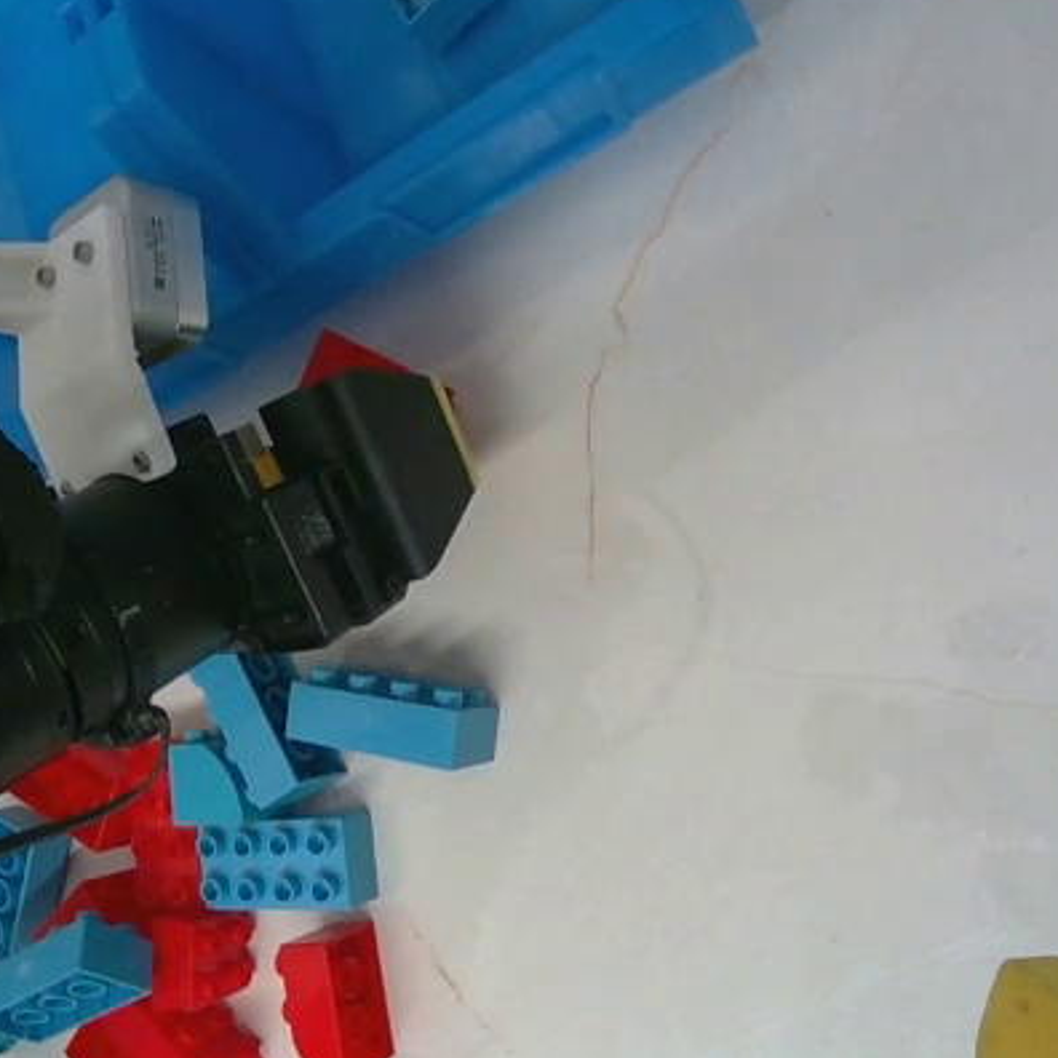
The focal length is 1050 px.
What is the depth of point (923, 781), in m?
0.290
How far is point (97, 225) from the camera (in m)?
0.265
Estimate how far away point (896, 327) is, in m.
0.294
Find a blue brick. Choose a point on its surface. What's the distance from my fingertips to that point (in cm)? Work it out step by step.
Where the fingertips would meet: pixel (461, 998), depth ≈ 9.4 cm
Blue brick: pixel (265, 864), depth ≈ 36.9 cm
Forward = object depth - fingertip depth = 36.9 - 9.4 = 27.5 cm
Right of the fingertips ≈ -6.5 cm
Down from the fingertips ≈ 5.1 cm
Distance = √(forward² + right² + down²) = √(27.5² + (-6.5)² + 5.1²) = 28.7 cm
